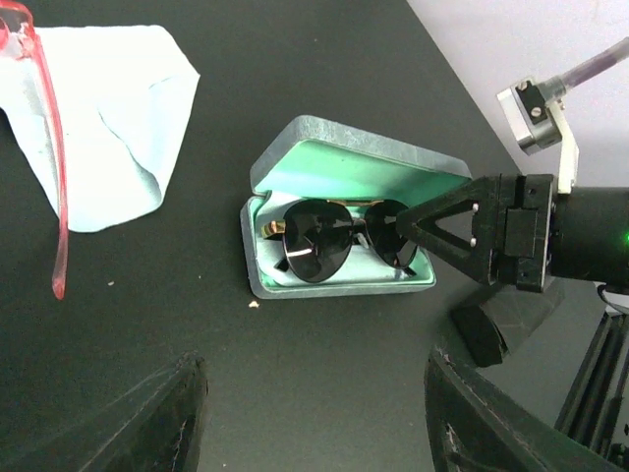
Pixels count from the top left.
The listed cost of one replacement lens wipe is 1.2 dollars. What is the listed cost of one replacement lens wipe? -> The listed cost is 1.2 dollars.
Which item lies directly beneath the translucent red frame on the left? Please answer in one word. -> Cloth
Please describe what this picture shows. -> A black robotic gripper reaches toward dark-lensed sunglasses in an open grey case with a mint green interior, while a pale cloth and a translucent red eyewear frame lie to the left on a dark surface.
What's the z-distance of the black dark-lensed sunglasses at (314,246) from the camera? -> 0.257 m
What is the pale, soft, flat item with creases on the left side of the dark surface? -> A cloth
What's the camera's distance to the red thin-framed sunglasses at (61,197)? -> 0.198 m
